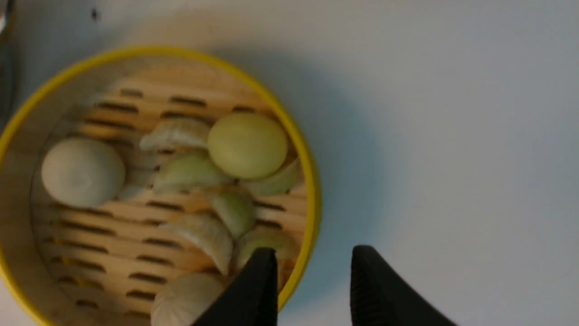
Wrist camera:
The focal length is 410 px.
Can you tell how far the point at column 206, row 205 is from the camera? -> 0.306 meters
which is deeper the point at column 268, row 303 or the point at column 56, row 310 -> The point at column 56, row 310
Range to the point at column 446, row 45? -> 0.342 meters
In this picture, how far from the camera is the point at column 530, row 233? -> 0.317 meters
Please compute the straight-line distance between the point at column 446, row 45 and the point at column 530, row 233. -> 0.165 meters
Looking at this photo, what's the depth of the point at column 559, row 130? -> 0.324 meters
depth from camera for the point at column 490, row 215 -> 0.320 meters
